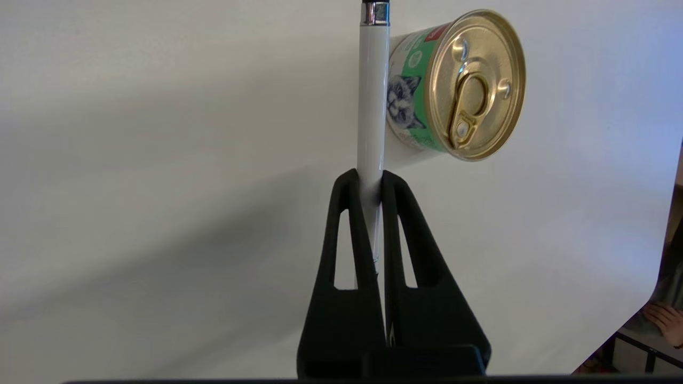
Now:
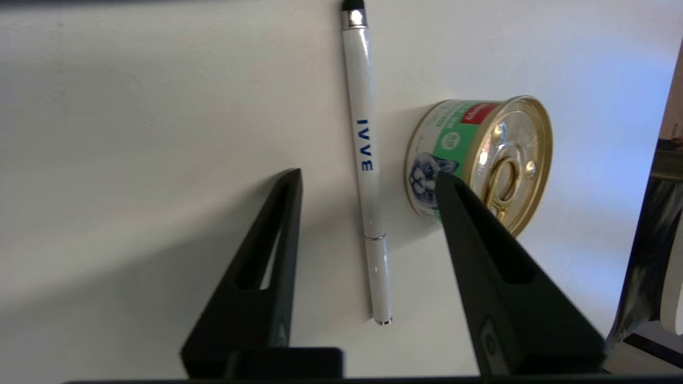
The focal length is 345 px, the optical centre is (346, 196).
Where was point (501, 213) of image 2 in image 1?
[474, 127]
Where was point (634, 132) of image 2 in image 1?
[659, 71]
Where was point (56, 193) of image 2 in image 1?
[81, 102]
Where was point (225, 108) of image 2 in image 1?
[209, 36]
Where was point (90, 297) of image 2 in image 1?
[113, 189]
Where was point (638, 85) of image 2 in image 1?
[659, 18]
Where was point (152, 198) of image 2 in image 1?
[155, 111]
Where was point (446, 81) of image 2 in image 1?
[419, 14]
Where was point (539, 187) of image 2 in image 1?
[515, 105]
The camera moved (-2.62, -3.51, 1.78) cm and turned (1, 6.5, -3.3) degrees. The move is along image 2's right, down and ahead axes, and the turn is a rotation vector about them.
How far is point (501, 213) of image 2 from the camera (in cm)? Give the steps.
Same point in image 1: (474, 127)
Lens distortion: small
With the camera's turn undone = (474, 127) rotated by (-1, -6.5, 3.3) degrees = (434, 142)
Shift in y = 142 - 213 = -71 px
Pixels from centre = 142 - 196 = -54 px
Depth = (focal length * move down - pixels from centre * move ahead) / shift = (345 * (-3.51) - (-54) * 1.78) / (-71) = (-1210.95 - (-96.12)) / (-71) = -1114.83 / (-71) = 15.7 cm
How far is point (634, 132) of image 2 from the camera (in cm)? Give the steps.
Same point in image 1: (659, 71)
Lens distortion: small
With the camera's turn undone = (659, 71) rotated by (-1, -6.5, 3.3) degrees = (598, 104)
Shift in x = 598 - 634 = -36 px
Pixels from centre = 598 - 346 = 252 px
Depth = (focal length * move right - pixels from centre * move ahead) / shift = (345 * (-2.62) - 252 * 1.78) / (-36) = (-903.9 - 448.56) / (-36) = -1352.46 / (-36) = 37.6 cm
